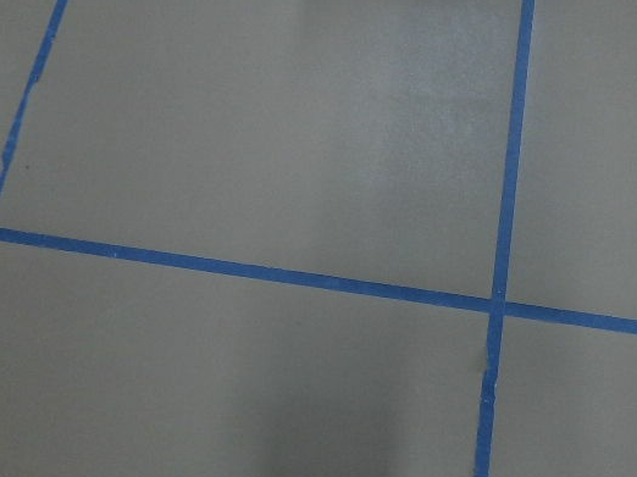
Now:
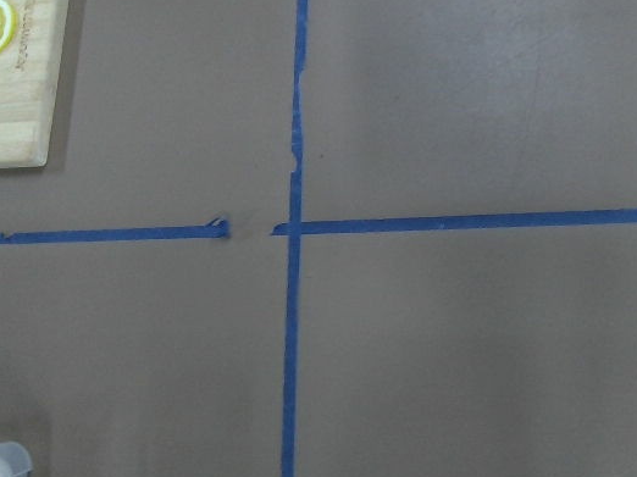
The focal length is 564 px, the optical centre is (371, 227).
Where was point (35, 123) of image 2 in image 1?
out of view
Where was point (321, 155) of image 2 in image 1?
[28, 166]
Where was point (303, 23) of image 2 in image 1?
[50, 39]
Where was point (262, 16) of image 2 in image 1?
[15, 24]
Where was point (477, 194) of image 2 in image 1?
[157, 231]
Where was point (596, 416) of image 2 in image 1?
[200, 458]
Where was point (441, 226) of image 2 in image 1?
[116, 254]
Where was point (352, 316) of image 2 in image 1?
[9, 326]
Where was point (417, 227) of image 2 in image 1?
[94, 251]
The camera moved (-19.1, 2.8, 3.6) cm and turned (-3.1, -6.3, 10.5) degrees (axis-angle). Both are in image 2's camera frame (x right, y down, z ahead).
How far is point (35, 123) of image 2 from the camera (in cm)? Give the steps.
Match in image 1: out of view, so can't triangulate
Estimated depth ≈ 48.2 cm
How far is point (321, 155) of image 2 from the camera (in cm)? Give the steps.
Match in image 1: (28, 166)
Lens distortion: small
Corrected for the turn = (28, 166) rotated by (3.1, 6.3, -10.5) degrees = (99, 194)
Disparity in x = 99 - 321 = -222 px
Pixels from centre = 99 - 371 = -272 px
Depth = (focal length · move right - pixels from centre · move ahead) / disparity = (564 · (-19.1) - (-272) · 3.6) / (-222) = (-10772.4 - (-979.2)) / (-222) = -9793.2 / (-222) = 44.1 cm
